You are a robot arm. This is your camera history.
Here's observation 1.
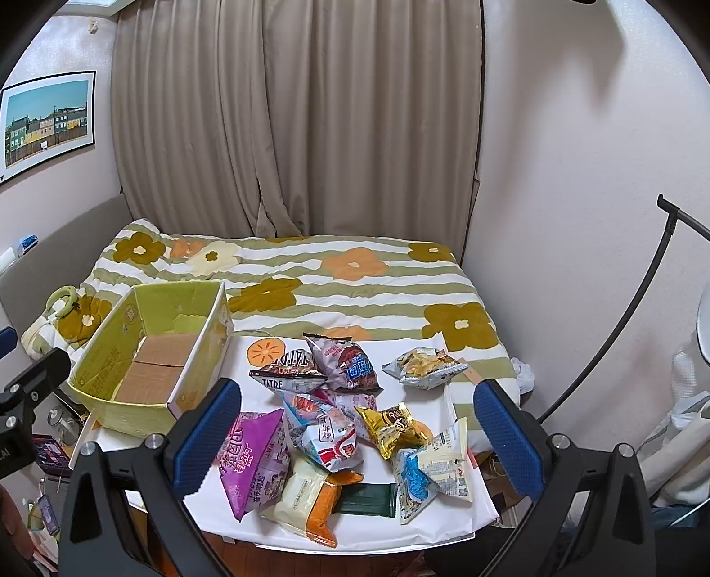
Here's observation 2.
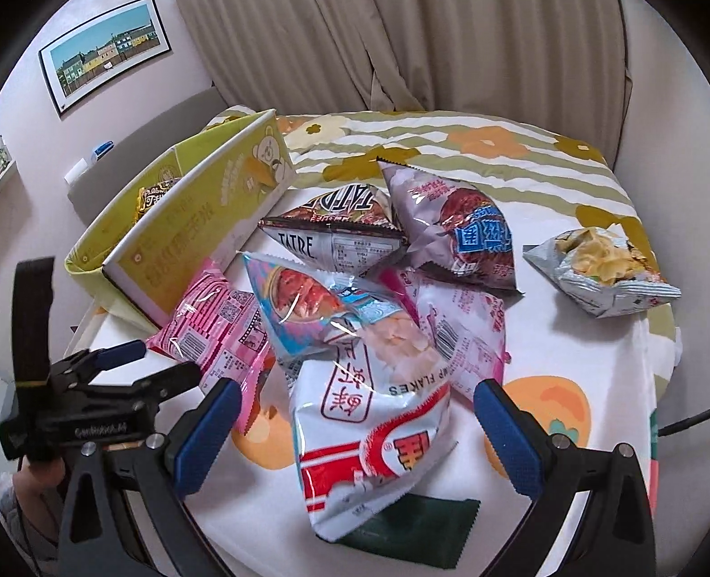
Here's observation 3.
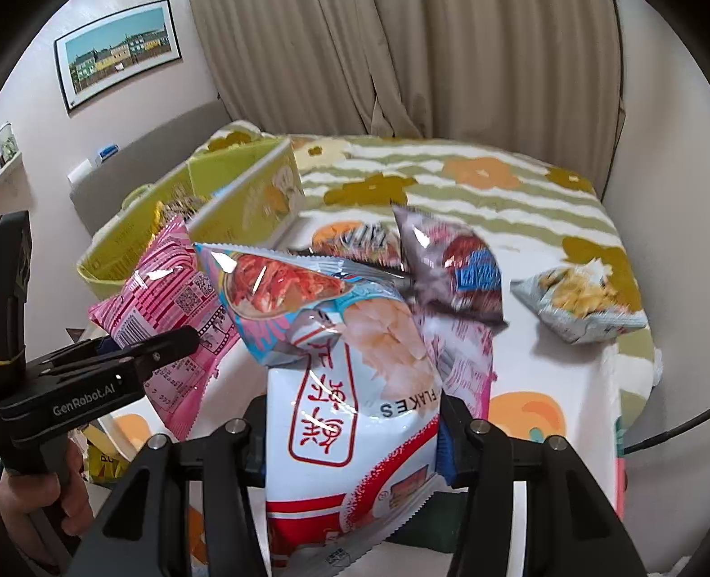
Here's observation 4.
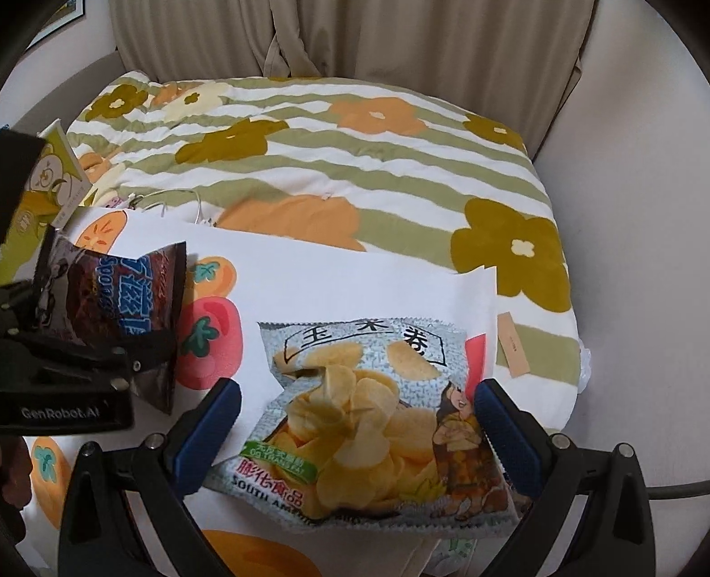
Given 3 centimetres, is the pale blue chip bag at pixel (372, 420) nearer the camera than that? No
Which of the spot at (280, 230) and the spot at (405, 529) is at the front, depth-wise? The spot at (405, 529)
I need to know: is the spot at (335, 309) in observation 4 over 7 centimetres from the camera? Yes
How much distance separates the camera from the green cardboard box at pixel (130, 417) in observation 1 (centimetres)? 26.8 centimetres
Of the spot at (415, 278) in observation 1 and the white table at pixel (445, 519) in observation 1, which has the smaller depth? The white table at pixel (445, 519) in observation 1
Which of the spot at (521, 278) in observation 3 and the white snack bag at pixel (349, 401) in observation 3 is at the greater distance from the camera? The spot at (521, 278) in observation 3
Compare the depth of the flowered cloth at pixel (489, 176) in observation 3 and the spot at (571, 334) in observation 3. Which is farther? The flowered cloth at pixel (489, 176) in observation 3
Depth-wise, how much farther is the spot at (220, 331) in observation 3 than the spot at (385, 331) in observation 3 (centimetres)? 8.1 centimetres
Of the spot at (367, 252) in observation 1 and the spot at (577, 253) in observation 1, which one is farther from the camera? The spot at (367, 252) in observation 1
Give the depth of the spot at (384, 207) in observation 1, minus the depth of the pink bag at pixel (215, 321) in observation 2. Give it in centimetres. 130.0 centimetres
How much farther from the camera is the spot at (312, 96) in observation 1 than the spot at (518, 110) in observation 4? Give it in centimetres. 36.2 centimetres
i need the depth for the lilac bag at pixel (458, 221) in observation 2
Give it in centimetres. 17.7 centimetres
